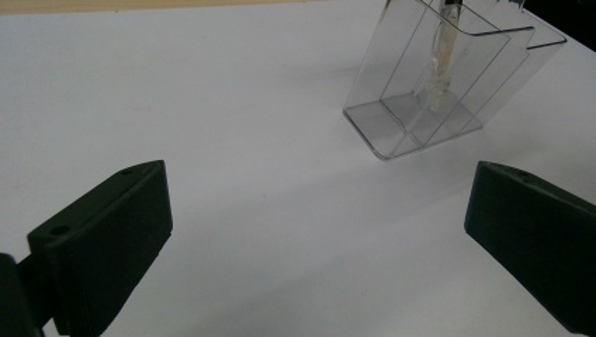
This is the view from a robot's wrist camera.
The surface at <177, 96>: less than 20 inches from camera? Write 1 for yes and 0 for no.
1
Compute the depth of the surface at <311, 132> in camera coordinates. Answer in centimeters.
about 23.1 centimeters
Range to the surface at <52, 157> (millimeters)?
about 177 millimeters
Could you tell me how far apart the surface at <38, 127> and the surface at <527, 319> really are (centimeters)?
about 31.5 centimeters
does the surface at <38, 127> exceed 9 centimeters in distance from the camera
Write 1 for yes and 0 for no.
1
